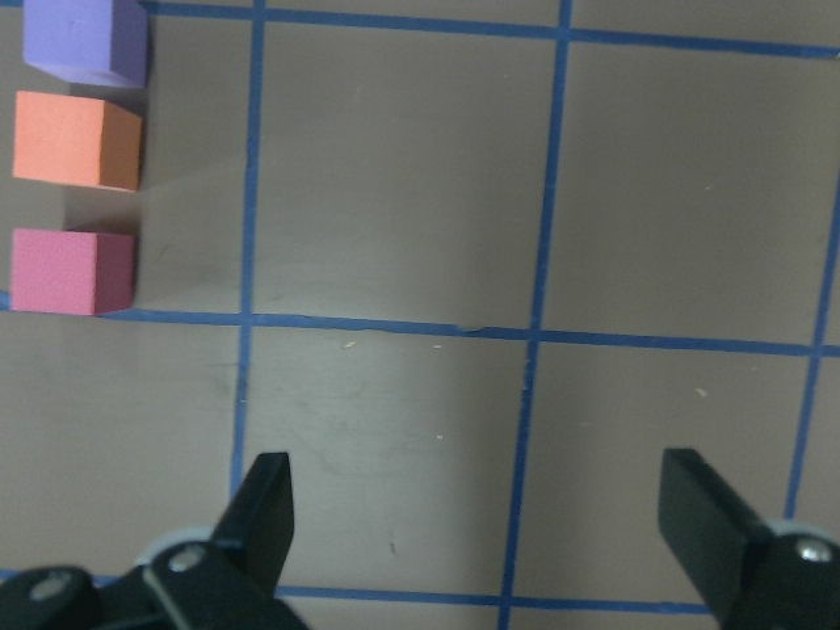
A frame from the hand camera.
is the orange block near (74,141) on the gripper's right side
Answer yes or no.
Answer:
No.
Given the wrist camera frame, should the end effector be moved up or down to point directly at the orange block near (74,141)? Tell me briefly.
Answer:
Looks like up.
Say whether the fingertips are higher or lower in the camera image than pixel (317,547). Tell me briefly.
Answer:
The fingertips are higher in the camera image.
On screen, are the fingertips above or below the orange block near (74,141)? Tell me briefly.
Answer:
The fingertips appear below the orange block near (74,141) in the image.
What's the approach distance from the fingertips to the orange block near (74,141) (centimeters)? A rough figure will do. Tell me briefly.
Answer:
I'd say 29 cm.
